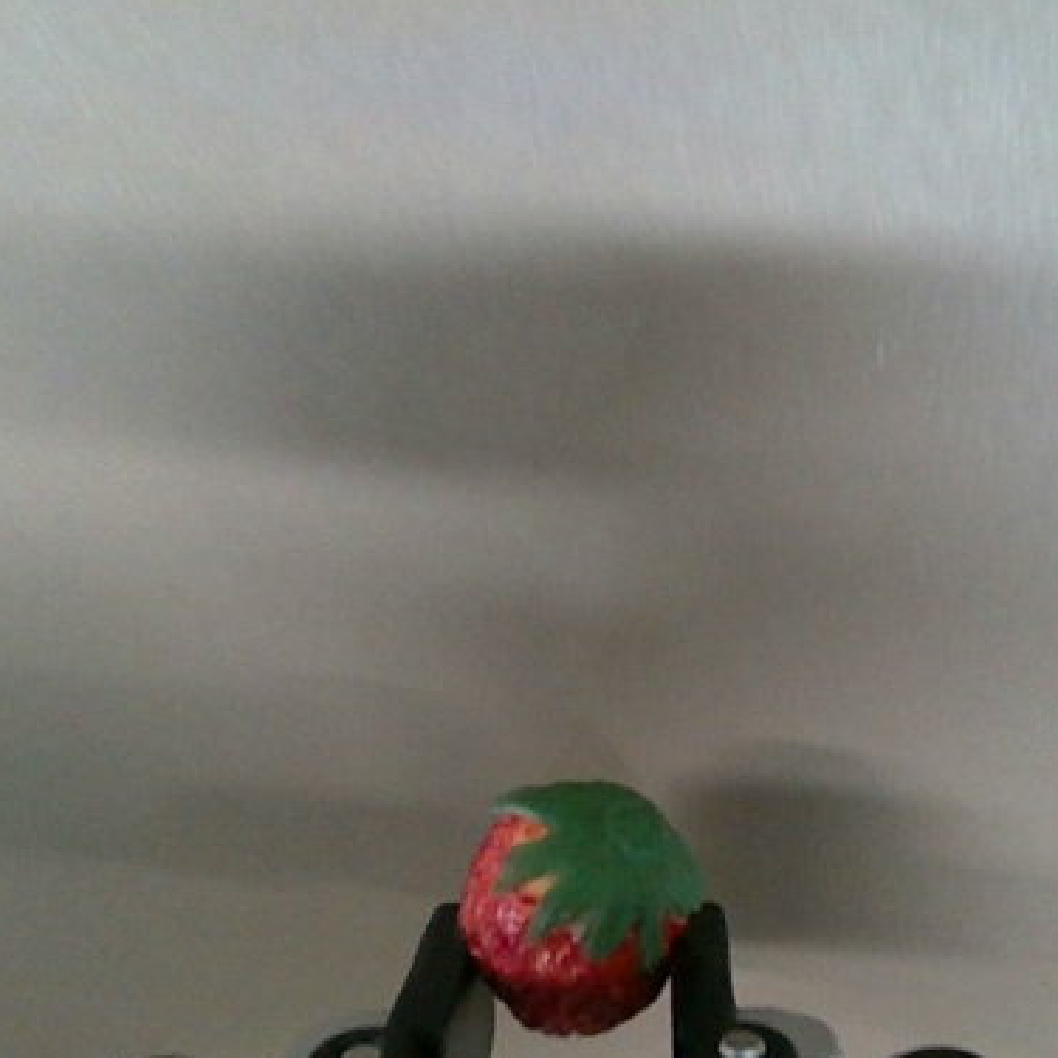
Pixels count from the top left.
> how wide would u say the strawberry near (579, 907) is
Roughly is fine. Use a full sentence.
To fit around the strawberry near (579, 907), the fingers should spread 0.03 m.
